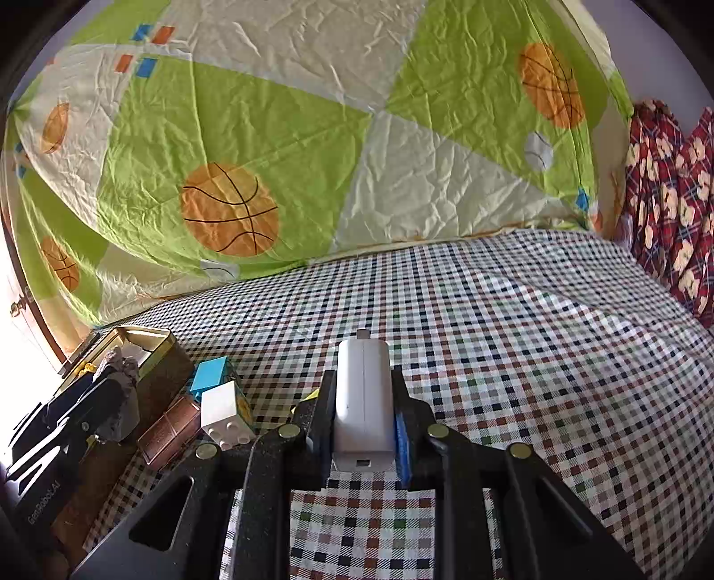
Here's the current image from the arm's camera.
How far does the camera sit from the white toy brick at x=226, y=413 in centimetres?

16.7 cm

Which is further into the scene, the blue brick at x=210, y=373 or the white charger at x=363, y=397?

The blue brick

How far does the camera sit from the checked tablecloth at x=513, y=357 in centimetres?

19.5 cm

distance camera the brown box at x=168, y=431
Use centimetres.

17.1 cm

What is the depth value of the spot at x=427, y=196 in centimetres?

35.9 cm

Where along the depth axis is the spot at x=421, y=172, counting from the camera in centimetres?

34.1 cm

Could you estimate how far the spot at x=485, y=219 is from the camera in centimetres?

37.4 cm

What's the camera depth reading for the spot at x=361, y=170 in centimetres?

33.8 cm

